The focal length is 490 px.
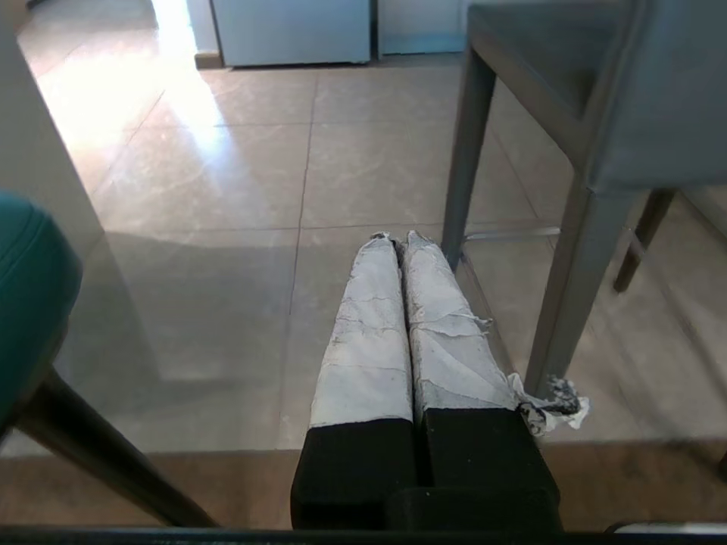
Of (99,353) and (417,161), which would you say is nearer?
(99,353)

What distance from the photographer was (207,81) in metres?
2.107

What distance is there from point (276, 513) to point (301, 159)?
1.120 metres

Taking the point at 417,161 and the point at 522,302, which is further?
the point at 417,161

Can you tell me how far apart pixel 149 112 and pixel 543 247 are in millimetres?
1532

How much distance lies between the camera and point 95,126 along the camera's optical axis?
1800 millimetres

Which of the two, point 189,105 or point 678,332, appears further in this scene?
point 189,105

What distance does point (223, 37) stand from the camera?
2.106 meters

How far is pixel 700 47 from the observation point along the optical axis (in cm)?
34.1

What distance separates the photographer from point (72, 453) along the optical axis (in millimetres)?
371

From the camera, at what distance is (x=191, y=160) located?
5.243ft

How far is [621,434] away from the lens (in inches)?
33.84

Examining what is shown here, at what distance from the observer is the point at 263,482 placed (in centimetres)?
80.3

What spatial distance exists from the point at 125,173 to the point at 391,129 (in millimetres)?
898

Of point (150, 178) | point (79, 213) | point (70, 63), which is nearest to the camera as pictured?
point (79, 213)

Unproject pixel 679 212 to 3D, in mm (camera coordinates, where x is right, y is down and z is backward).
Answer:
(860, -164, -1348)

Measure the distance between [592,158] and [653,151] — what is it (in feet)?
0.146

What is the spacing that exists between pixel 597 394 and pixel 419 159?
3.038 ft

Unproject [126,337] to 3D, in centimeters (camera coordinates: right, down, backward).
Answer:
(-50.5, 14.0, -103.3)

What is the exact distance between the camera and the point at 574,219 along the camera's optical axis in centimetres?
46.2

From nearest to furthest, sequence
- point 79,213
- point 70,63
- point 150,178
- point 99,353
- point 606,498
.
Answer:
1. point 606,498
2. point 99,353
3. point 79,213
4. point 150,178
5. point 70,63

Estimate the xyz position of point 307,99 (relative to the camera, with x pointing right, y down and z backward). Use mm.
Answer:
(-223, -682, -1940)

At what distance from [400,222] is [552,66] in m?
0.826
